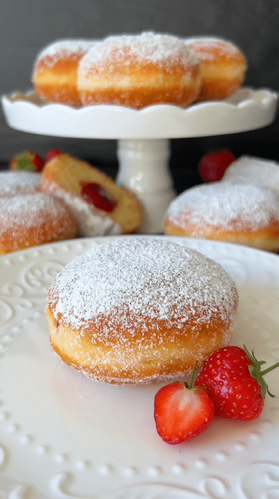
Operator: Camera-wise, the jam-filled doughnut at x=140, y=310 or the cake stand pedestal base, which is closer?
Robot: The jam-filled doughnut is in front.
Operator: i wonder if the halved strawberry at x=182, y=410 is wider than 5.7 cm
Return a boolean.
Robot: false
Operator: how long is the halved strawberry at x=182, y=410
I need it in centimeters. Roughly is fine.
Robot: Around 3 cm, longest side.
Operator: Is the jam-filled doughnut at x=140, y=310's width bigger than 6.9 cm? Return a boolean.
Robot: true
